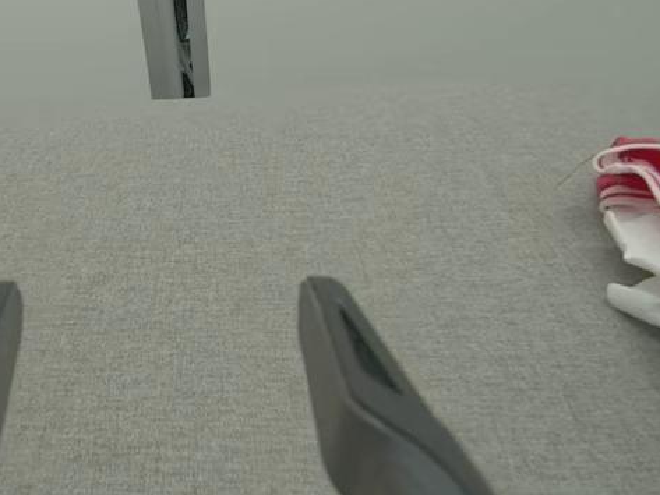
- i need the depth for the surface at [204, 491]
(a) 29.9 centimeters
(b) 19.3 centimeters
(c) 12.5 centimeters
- b
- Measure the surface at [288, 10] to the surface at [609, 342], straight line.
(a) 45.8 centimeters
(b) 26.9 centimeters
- a
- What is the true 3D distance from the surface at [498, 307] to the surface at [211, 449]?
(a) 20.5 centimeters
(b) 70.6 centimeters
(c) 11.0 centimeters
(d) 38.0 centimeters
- c
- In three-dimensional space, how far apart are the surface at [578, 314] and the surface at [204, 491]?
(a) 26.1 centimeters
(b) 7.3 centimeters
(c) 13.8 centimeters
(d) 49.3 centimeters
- c
